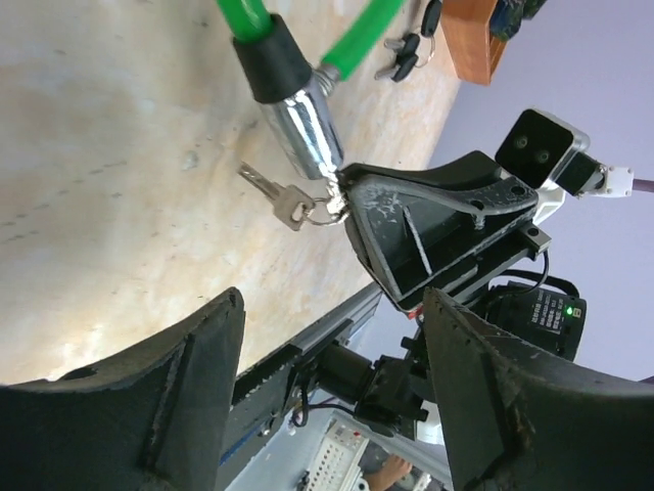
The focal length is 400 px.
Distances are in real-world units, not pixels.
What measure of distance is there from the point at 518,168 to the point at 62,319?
261mm

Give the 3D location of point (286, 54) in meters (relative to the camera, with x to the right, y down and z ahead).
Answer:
(-0.014, -0.057, 0.118)

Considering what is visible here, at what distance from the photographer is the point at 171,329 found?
10.3cm

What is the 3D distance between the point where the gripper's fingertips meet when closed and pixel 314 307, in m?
0.280

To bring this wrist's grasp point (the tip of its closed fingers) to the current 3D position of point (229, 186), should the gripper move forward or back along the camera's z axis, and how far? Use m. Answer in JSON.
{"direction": "forward", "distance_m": 0.051}

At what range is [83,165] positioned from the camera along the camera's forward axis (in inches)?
4.92

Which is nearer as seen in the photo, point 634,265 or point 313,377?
point 313,377

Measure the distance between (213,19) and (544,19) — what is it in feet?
2.354

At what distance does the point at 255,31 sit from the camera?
0.361ft

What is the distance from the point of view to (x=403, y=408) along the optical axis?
45.3 centimetres

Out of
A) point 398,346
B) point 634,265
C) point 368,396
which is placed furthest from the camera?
point 398,346

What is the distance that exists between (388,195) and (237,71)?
0.280 ft

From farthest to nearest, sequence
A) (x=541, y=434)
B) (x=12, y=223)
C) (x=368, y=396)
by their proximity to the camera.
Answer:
1. (x=368, y=396)
2. (x=12, y=223)
3. (x=541, y=434)

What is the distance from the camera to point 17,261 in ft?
0.390

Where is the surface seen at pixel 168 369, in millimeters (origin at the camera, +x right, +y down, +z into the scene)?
(-35, 26, 84)

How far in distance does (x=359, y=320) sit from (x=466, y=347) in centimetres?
61.2

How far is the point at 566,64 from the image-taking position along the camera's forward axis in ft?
2.166

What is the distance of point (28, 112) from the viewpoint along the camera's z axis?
0.105m

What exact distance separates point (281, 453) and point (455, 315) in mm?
543

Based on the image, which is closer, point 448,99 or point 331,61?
point 331,61

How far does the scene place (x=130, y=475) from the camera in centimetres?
7.2

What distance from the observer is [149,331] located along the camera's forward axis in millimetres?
190

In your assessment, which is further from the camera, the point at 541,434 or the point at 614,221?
the point at 614,221

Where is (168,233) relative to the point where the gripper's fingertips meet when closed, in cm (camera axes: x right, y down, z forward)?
(-7.3, -2.5, 2.5)

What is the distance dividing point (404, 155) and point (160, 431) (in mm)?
470

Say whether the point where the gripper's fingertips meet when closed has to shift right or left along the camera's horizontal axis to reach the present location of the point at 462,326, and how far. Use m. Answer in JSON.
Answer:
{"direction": "right", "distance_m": 0.033}

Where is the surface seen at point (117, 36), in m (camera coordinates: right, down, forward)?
(-0.064, -0.062, 0.118)
